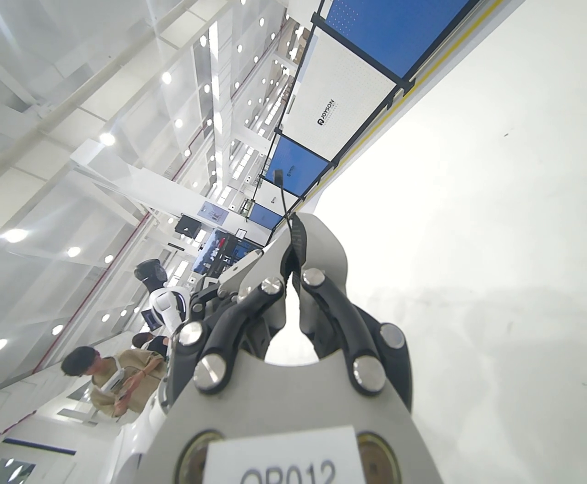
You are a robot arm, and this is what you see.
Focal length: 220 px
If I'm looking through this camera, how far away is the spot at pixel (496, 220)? I'd estimate 0.172 meters.
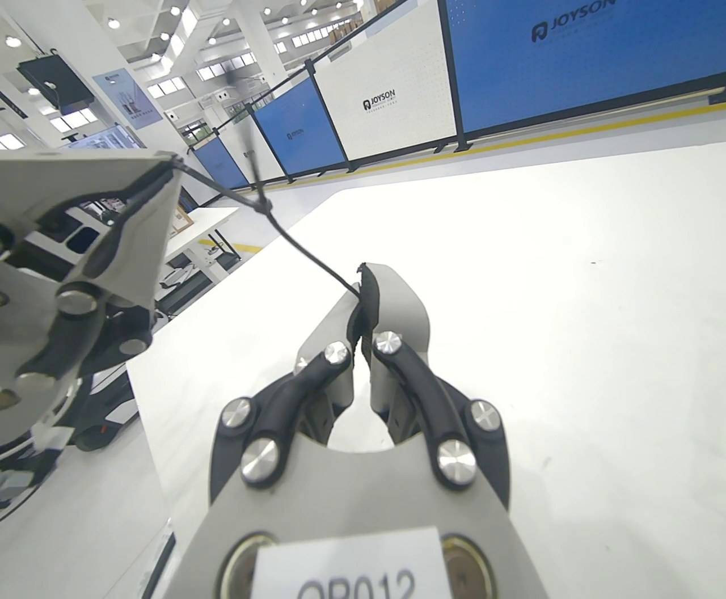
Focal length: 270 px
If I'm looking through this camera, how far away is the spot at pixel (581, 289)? I'd estimate 0.218 meters.
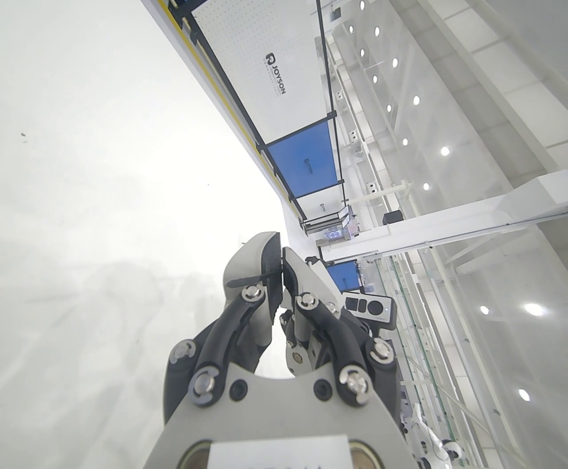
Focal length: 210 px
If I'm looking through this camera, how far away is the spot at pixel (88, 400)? I'd estimate 0.124 meters.
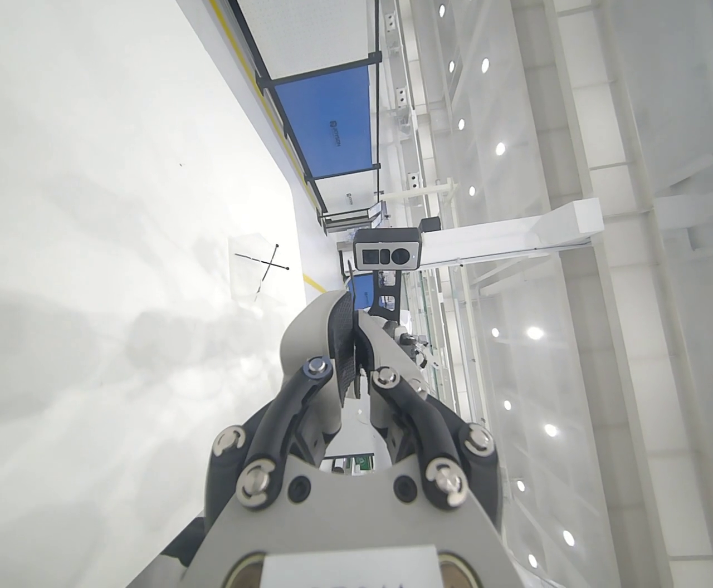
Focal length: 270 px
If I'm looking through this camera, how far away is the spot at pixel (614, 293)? I'd estimate 2.741 meters.
